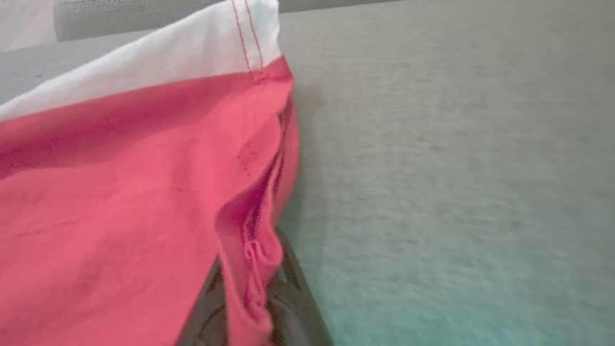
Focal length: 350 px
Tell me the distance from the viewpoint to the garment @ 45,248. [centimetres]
9.9 cm
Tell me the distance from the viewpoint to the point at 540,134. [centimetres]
12.6 cm
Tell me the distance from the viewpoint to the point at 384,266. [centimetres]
9.8 cm
